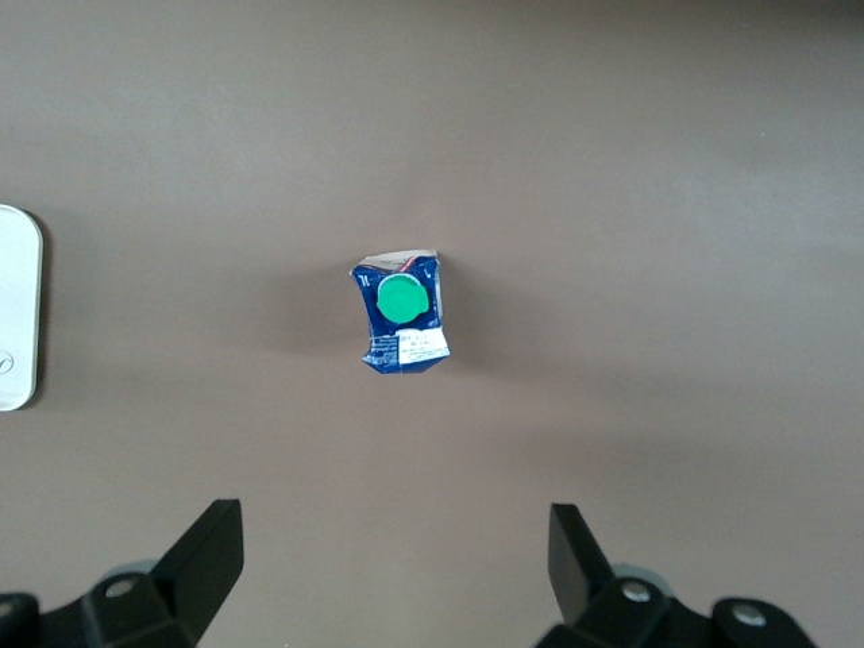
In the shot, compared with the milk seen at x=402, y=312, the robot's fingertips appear lower.
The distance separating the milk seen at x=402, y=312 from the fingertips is 20.2cm.
